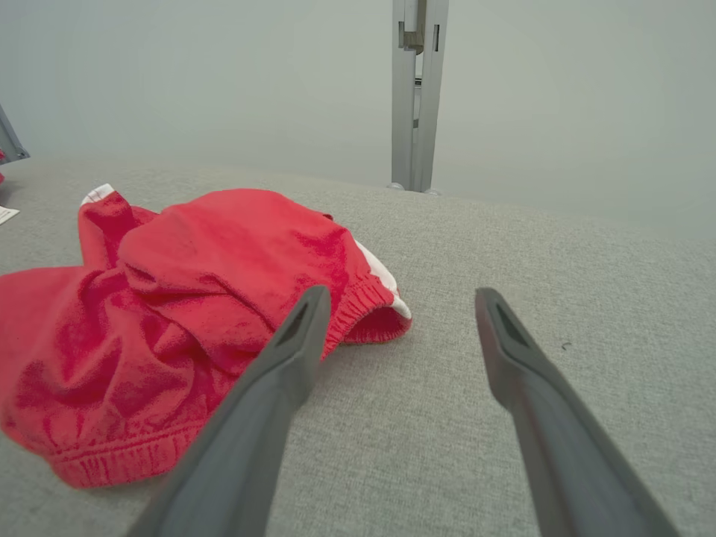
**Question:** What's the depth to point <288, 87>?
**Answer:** The depth is 665 millimeters.

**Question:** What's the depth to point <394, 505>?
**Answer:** The depth is 149 millimeters.

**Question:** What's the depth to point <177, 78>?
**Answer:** The depth is 727 millimeters.

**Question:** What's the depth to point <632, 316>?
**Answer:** The depth is 223 millimeters.

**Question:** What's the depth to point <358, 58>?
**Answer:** The depth is 597 millimeters.

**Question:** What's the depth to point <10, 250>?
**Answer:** The depth is 310 millimeters.

